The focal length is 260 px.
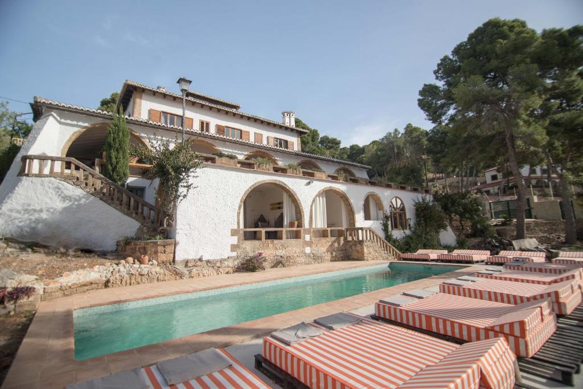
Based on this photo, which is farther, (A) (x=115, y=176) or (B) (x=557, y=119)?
(B) (x=557, y=119)

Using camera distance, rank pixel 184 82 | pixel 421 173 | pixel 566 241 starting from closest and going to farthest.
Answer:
pixel 184 82 < pixel 566 241 < pixel 421 173

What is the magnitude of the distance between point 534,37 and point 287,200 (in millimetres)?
19058

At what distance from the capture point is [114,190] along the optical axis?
11.8m

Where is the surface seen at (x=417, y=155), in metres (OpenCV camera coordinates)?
(15.70, -4.89, 32.22)

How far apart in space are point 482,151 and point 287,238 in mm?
16262

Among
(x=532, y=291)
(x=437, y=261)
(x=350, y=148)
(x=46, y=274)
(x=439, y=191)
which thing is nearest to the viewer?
(x=532, y=291)

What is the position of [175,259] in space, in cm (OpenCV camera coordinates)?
(-488, 272, 1084)

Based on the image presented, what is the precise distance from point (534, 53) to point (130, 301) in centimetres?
2513

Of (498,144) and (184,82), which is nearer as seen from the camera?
(184,82)

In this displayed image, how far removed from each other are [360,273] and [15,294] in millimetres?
12357

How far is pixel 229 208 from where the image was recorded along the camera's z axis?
12727 millimetres

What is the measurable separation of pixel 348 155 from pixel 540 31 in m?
30.5

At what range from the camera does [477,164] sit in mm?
20141

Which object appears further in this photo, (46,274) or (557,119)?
(557,119)

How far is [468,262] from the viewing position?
13.6 meters

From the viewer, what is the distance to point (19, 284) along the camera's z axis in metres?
7.27

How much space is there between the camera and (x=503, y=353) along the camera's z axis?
2.88 meters

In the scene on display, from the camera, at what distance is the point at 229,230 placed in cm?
1249

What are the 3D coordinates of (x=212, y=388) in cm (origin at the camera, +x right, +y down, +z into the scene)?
(-78, 191, 255)

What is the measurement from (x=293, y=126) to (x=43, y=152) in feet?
60.8

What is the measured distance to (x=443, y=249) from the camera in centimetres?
1980

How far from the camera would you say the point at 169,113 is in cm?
1862
